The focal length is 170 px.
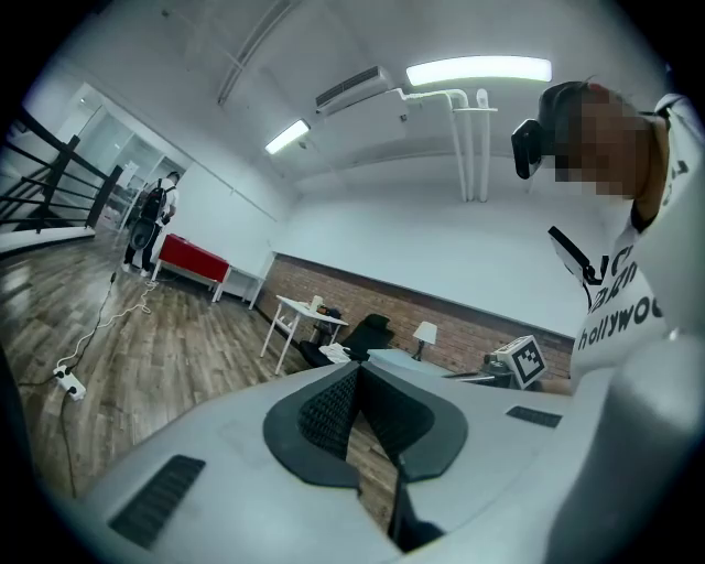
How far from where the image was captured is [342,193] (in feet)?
10.374

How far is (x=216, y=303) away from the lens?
246.3cm

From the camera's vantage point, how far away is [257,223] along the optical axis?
3330 mm

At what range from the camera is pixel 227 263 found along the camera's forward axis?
2482 millimetres

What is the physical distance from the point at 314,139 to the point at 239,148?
6.194ft

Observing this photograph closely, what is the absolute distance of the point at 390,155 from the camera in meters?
2.201

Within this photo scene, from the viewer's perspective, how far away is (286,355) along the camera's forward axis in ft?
6.909

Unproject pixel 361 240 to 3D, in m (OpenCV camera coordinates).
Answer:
(0.091, -0.614, 2.458)

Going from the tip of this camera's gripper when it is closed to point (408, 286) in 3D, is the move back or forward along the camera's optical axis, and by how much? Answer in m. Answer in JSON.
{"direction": "forward", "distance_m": 1.765}

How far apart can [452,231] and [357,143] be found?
1.659m

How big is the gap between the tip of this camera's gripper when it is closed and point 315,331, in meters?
2.431

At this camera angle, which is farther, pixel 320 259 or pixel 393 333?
pixel 320 259

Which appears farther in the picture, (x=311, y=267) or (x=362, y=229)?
(x=311, y=267)

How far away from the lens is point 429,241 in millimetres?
1925

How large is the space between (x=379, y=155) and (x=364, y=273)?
191.6cm

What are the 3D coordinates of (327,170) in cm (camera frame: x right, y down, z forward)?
(-55.1, -218.5, 288.8)

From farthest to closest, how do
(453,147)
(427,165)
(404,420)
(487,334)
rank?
(427,165) > (453,147) > (487,334) > (404,420)

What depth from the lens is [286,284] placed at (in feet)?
10.476

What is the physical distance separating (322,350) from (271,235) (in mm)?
3252

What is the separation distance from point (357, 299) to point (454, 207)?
70.68 inches

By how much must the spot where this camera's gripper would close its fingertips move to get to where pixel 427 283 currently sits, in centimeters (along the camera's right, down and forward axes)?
(79.7, -2.9, 166.5)

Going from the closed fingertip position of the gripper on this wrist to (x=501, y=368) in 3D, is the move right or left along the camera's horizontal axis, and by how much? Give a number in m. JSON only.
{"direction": "right", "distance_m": 0.229}

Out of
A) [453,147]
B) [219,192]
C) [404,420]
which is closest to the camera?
[404,420]

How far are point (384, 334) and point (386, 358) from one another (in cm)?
73.2

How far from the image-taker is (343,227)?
2767 millimetres

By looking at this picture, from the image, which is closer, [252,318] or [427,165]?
[427,165]

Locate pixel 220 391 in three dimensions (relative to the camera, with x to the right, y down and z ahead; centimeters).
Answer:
(-98.9, 81.0, 88.8)
